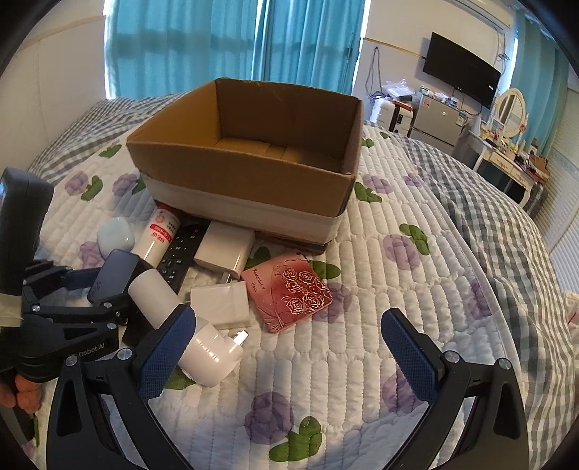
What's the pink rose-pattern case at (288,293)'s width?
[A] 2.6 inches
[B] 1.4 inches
A
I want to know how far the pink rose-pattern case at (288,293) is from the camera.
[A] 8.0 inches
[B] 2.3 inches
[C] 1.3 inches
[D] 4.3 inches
A
